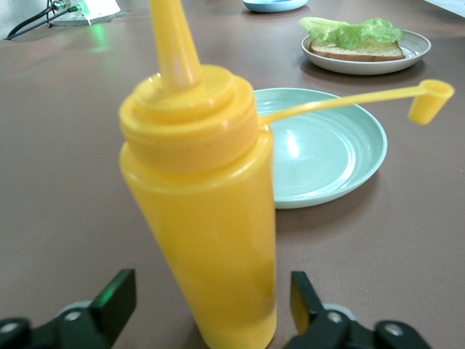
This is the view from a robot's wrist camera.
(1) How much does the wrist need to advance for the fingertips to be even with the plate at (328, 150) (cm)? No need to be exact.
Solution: 13
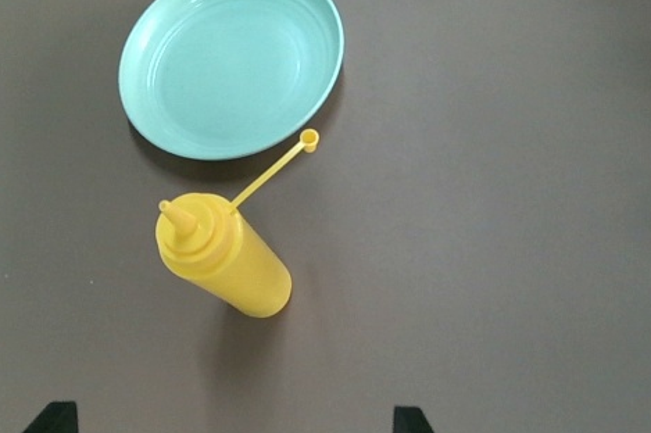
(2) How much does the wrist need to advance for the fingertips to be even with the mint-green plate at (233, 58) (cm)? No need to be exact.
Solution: 34
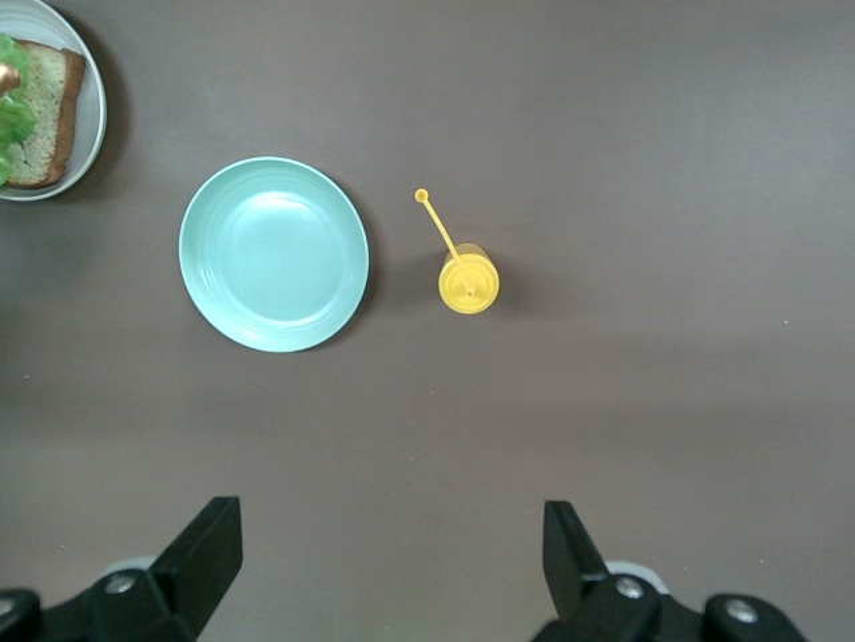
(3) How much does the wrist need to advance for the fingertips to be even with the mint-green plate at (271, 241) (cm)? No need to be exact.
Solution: 40
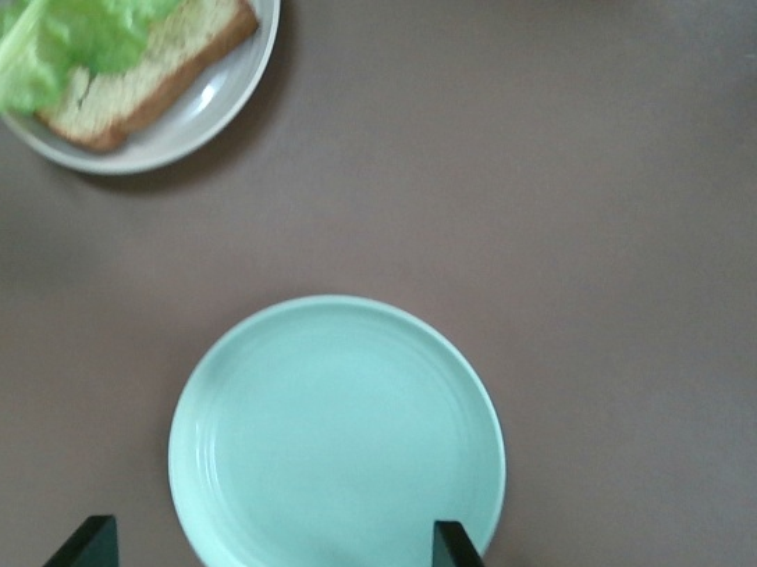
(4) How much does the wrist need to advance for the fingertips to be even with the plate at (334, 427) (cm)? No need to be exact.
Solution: 17
